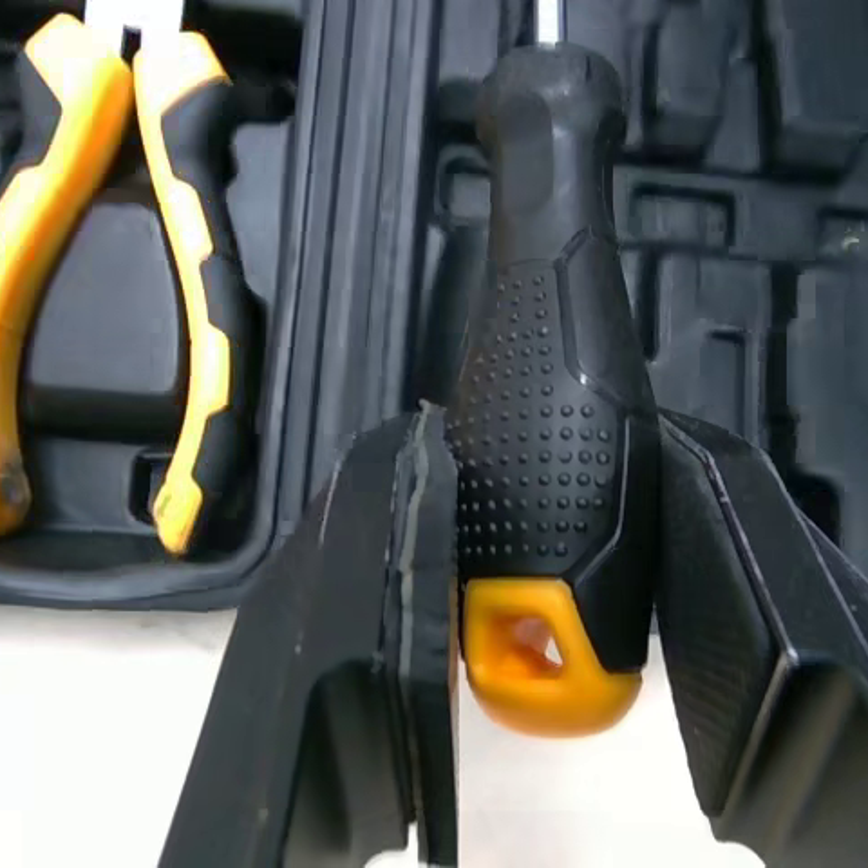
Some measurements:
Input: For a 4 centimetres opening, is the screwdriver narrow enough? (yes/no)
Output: Yes
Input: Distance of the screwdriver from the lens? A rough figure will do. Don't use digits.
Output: Eight centimetres
